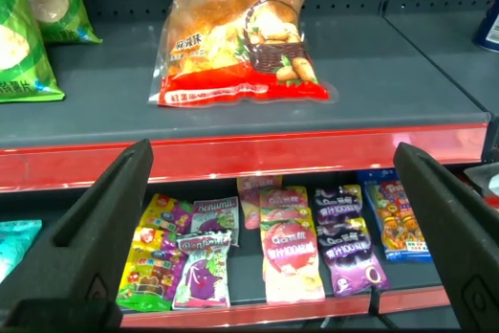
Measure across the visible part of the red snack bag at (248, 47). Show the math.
Physical size ≈ 15.2 cm
Edges: (160, 47), (304, 47)
Size in pixels = 304 - 160 = 144 px
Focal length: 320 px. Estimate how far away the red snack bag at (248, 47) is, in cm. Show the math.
Distance from the camera = focal length * physical size / size in pixels = 320 * 15.2 / 144 = 33.8 cm
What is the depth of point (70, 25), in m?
0.42
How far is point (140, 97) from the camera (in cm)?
34.0
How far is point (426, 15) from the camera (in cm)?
52.2
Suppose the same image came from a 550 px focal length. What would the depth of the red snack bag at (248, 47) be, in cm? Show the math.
Distance from the camera = focal length * physical size / size in pixels = 550 * 15.2 / 144 = 58.1 cm
